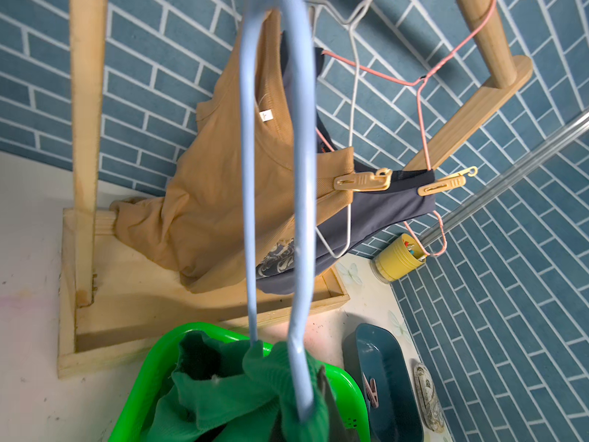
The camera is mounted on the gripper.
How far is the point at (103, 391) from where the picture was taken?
34.5 cm
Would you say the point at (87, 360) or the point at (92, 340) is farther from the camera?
the point at (92, 340)
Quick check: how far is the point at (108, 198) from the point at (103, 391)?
34.2 cm
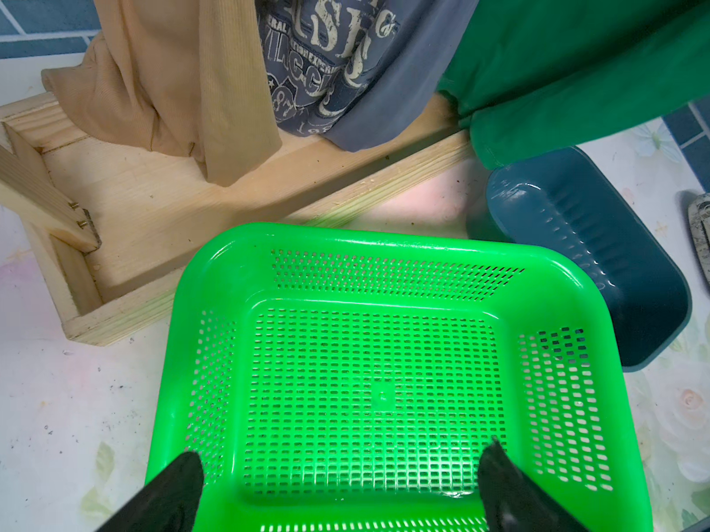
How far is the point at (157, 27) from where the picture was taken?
25.5 cm
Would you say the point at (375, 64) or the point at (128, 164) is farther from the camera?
the point at (128, 164)
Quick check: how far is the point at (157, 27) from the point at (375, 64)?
18.7 cm
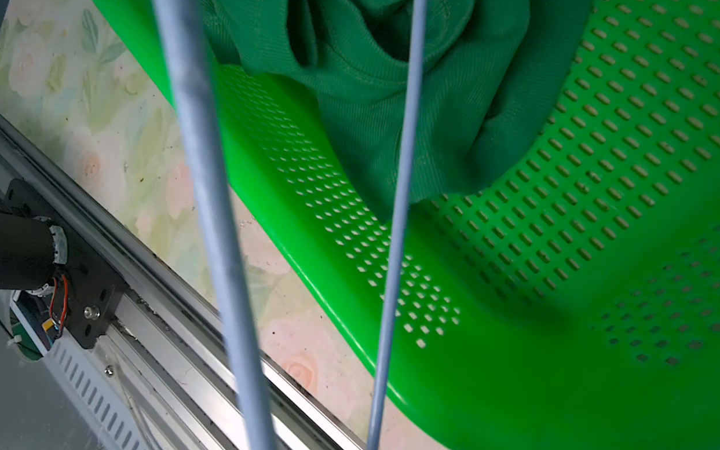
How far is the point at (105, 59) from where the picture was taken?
36.5 cm
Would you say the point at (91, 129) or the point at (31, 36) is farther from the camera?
the point at (31, 36)
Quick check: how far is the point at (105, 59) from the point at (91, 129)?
6.2 cm
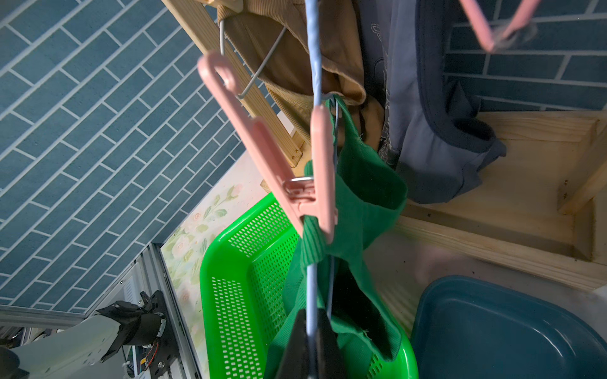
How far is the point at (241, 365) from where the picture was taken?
34.5 cm
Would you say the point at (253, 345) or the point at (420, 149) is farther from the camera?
the point at (253, 345)
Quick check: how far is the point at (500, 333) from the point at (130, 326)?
64.4 cm
